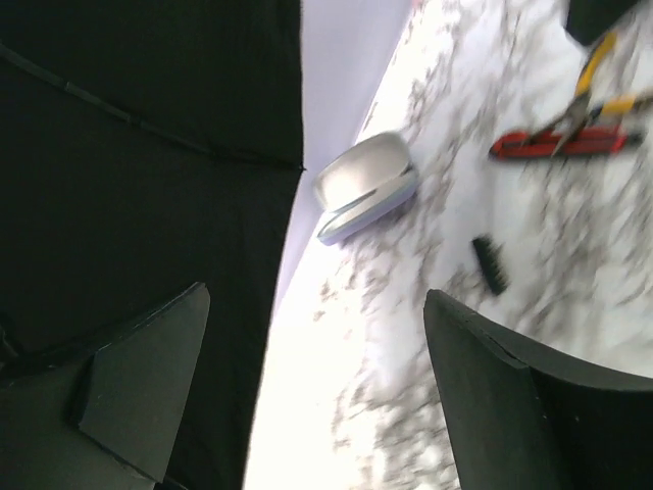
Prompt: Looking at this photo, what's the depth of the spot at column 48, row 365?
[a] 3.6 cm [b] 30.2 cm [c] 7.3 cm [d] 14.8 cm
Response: c

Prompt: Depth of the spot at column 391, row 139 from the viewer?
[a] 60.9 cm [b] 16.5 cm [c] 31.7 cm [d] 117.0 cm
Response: a

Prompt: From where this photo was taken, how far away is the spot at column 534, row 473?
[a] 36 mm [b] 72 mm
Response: b

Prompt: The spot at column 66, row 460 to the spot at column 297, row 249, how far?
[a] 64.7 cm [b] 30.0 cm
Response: a

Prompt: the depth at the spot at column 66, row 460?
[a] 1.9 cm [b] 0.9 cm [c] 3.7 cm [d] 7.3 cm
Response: d

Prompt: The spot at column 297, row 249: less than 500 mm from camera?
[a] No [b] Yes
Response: a

